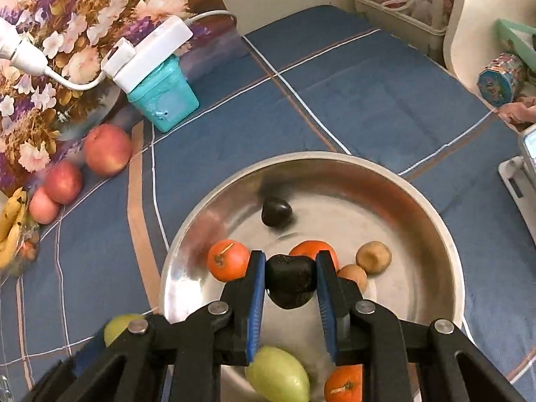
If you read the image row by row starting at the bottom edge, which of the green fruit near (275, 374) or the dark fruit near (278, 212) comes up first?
the green fruit
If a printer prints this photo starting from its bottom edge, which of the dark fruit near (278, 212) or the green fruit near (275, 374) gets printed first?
the green fruit
